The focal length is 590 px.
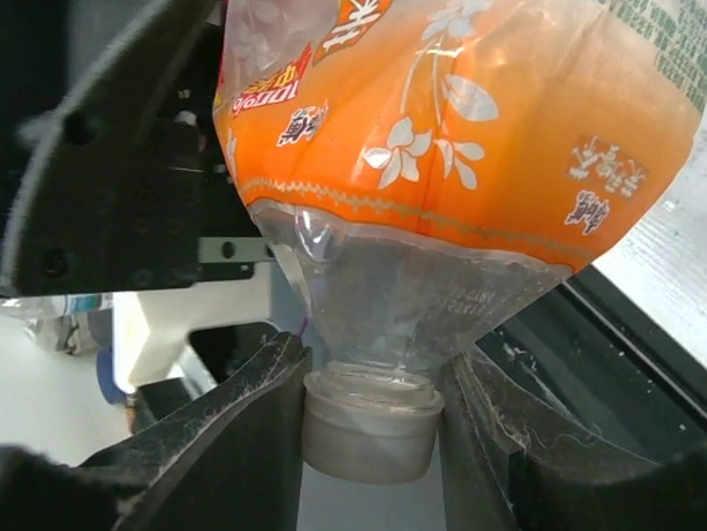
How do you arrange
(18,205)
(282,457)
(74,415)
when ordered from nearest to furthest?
(282,457) < (18,205) < (74,415)

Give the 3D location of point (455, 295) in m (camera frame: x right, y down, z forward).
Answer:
(0.018, 0.005, 0.100)

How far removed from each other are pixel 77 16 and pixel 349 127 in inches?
3.51

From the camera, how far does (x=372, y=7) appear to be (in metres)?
0.10

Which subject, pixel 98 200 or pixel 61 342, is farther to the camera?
pixel 61 342

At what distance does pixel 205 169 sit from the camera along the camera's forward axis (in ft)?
0.64

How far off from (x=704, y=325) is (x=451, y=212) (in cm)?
32.5

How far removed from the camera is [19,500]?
34 millimetres

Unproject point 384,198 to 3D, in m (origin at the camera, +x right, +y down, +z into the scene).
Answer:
(0.005, -0.010, 0.091)

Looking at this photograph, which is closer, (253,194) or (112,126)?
(253,194)

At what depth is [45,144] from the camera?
12.9 cm

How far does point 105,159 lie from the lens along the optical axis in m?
0.14

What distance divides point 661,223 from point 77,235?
1.102 feet

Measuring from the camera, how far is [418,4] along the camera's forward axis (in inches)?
3.61

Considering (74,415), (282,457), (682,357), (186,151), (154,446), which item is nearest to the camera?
(154,446)

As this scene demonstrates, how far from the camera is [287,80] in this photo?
0.342 ft

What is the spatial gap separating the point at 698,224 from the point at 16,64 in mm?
350

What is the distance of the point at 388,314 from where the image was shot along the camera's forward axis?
4.04 inches

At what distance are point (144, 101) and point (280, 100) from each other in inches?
1.79

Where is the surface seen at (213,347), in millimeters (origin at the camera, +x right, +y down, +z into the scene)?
(-53, 31, 224)

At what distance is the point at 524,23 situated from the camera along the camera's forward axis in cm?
8.5

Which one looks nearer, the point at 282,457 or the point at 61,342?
the point at 282,457
